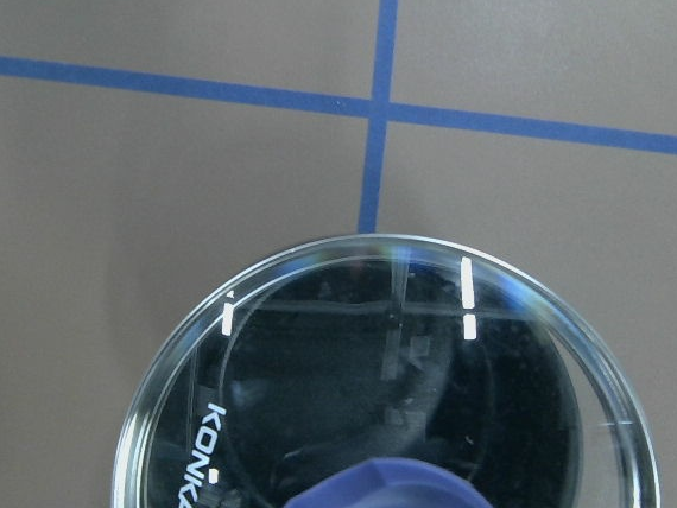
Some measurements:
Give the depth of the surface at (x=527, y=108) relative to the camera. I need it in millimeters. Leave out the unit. 303
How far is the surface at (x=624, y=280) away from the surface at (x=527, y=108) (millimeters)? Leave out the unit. 109
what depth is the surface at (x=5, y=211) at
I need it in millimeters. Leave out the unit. 300
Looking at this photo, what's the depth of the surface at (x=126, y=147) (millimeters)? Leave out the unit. 300
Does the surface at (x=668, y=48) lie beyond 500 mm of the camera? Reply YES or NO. NO
